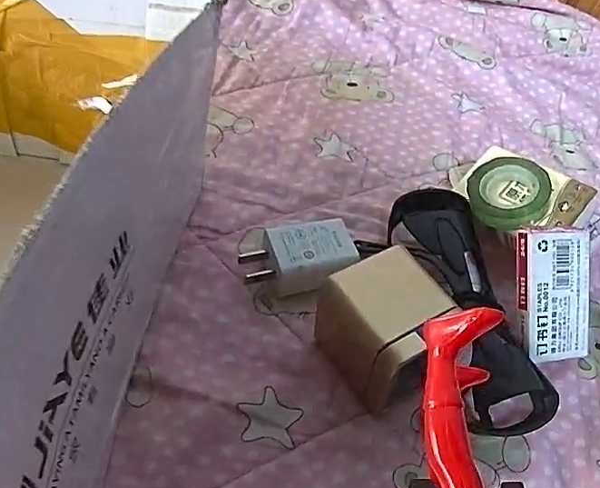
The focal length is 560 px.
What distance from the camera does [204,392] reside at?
0.794ft

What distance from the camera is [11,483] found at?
5.01 inches

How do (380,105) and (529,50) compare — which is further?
(529,50)

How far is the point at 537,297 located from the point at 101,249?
0.673ft

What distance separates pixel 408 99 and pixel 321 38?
96 millimetres

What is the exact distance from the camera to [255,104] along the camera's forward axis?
0.38 meters

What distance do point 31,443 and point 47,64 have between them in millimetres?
203

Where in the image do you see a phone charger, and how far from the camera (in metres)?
[300, 253], 0.276 metres

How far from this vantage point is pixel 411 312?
0.23 meters

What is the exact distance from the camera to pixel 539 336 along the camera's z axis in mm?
263

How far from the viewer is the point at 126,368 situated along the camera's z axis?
23.1cm

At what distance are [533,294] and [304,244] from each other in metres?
0.12

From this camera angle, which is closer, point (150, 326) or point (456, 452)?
point (456, 452)

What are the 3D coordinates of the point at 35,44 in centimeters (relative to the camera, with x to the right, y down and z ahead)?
(-14.3, -10.7, 25.7)

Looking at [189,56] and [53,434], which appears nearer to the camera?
[53,434]

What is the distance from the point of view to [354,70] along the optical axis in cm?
42.6

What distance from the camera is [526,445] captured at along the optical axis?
0.789 feet

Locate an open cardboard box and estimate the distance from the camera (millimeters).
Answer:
(36,373), 144 millimeters

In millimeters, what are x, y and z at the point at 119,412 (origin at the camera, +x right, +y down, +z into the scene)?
(-82, 67, 228)
